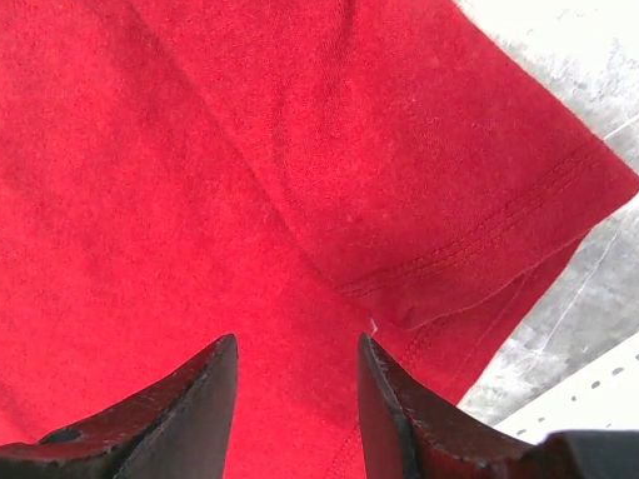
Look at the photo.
Counting only the direction the gripper points, the red cloth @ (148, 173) is ahead of the jaw tips by 6cm.
To reach the red cloth, the hand has to go left.
